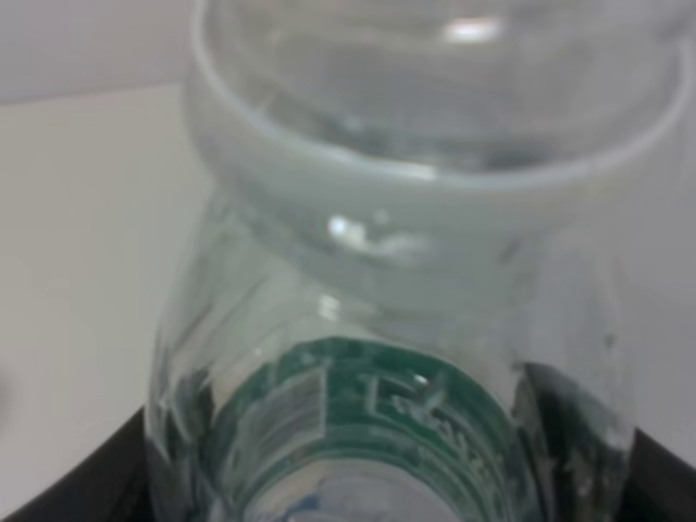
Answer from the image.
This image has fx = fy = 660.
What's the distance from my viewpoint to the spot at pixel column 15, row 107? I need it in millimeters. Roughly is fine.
522 mm, roughly.
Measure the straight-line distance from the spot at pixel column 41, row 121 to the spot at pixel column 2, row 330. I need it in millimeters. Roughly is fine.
Straight line: 197 mm.
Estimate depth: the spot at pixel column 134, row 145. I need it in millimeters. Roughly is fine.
Estimated at 502 mm.
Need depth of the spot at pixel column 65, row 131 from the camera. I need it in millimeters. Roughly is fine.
Estimated at 508 mm.
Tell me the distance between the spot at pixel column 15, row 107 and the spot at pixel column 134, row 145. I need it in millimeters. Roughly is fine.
I get 106 mm.
